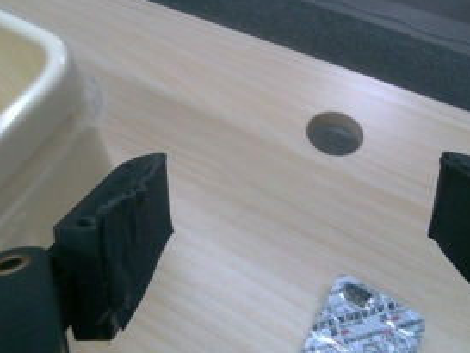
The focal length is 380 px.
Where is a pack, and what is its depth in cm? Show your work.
Pixel: (367, 324)
Edge pixels: (319, 314), (419, 314)
Size in pixels = 419 - 319 = 100 px
Actual size ≈ 5.9 cm
Distance from the camera = focal length × actual size / size in pixels = 380 × 5.9 / 100 = 22.4 cm
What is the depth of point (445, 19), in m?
1.473
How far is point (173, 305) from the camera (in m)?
0.238
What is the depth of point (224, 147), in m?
0.313
